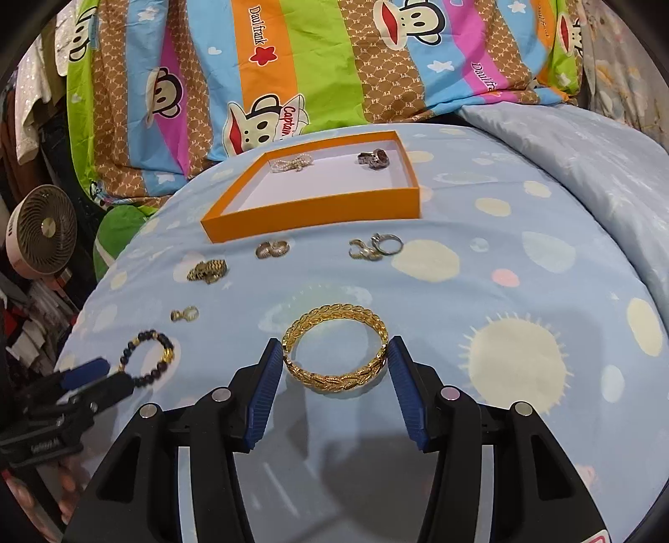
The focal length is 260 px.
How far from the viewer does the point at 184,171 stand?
585 mm

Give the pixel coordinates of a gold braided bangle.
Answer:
(335, 353)

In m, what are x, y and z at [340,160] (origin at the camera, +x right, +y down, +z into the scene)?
(0.006, -0.175, 0.344)

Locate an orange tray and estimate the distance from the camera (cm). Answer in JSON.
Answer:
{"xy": [318, 211], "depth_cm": 20.9}

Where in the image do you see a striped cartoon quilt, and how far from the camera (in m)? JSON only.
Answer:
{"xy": [293, 63], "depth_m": 0.450}

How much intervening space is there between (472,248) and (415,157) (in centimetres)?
20.0

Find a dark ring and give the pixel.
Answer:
(373,159)

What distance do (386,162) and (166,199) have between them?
0.60 meters

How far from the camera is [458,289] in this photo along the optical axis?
0.493 ft

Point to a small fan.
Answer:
[42, 232]

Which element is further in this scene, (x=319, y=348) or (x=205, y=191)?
(x=205, y=191)

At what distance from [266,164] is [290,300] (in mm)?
283

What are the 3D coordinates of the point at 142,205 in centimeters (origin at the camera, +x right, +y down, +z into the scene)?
(-52.9, -20.9, 53.9)

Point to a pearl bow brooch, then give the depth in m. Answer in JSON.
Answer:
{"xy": [293, 164], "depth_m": 0.354}

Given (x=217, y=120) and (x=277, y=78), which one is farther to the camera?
(x=217, y=120)

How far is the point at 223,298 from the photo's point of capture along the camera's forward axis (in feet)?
0.63

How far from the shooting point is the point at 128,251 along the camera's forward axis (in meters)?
0.33

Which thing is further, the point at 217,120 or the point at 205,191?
the point at 217,120

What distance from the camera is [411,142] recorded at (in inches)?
14.20

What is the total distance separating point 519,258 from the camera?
0.505 feet

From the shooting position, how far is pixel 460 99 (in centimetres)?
42.6

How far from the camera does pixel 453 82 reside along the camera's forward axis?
422 mm

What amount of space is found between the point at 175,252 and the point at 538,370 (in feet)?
1.15
